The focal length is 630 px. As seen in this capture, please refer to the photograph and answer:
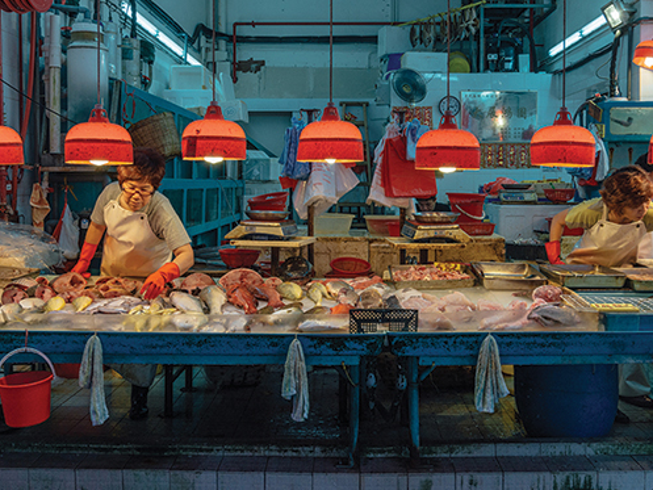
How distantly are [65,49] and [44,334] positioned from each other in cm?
489

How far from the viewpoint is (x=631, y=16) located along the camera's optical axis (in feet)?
29.9

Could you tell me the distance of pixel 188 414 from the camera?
15.4 ft

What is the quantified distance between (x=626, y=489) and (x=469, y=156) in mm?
2286

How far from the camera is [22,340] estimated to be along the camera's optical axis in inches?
141

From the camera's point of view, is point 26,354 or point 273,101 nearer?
point 26,354

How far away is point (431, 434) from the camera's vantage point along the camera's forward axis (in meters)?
4.17

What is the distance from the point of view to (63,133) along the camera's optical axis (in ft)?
23.4

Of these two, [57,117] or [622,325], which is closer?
[622,325]

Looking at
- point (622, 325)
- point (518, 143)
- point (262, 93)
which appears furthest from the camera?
point (262, 93)

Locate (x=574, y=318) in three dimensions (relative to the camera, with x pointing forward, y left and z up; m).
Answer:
(3.44, -1.40, -0.42)

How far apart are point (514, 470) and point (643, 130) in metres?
6.63

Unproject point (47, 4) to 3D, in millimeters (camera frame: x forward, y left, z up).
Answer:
(5944, 2527, 2193)

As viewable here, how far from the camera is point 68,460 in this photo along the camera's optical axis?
377 cm

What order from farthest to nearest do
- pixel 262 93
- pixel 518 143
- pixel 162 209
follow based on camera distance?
1. pixel 262 93
2. pixel 518 143
3. pixel 162 209

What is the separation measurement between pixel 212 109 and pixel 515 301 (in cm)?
248

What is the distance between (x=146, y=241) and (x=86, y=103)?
106 inches

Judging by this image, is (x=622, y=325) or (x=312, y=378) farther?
(x=312, y=378)

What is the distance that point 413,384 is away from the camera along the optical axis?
138 inches

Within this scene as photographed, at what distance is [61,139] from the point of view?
704 cm

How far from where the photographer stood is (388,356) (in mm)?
4937

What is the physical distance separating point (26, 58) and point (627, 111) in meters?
7.60

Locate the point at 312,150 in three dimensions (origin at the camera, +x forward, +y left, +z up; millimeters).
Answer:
(4143, 91, 622)
